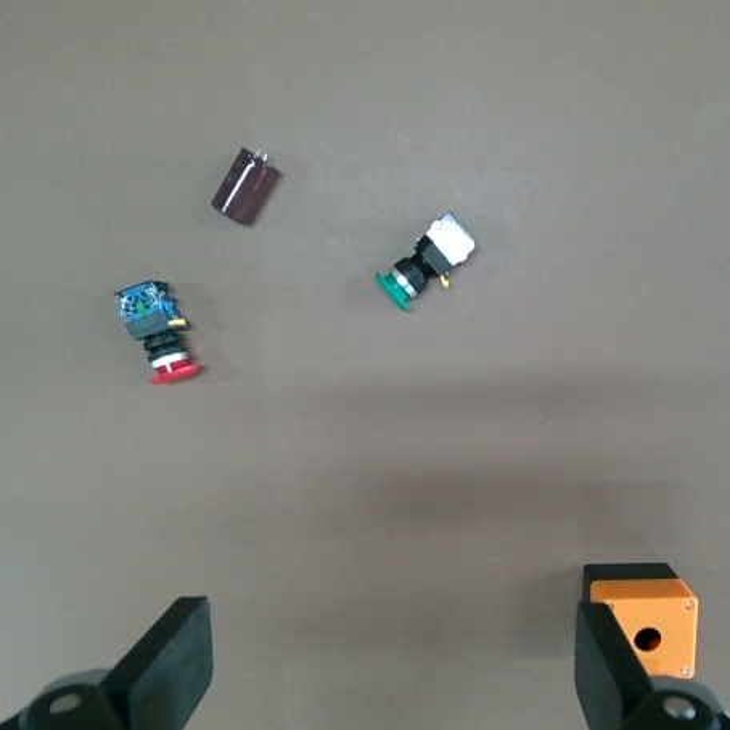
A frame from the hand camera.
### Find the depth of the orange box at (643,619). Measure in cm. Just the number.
48.9

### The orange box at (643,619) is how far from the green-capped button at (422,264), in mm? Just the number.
329

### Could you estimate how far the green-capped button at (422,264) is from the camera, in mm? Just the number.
481

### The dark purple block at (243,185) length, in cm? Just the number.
5.5

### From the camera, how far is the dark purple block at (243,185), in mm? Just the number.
469

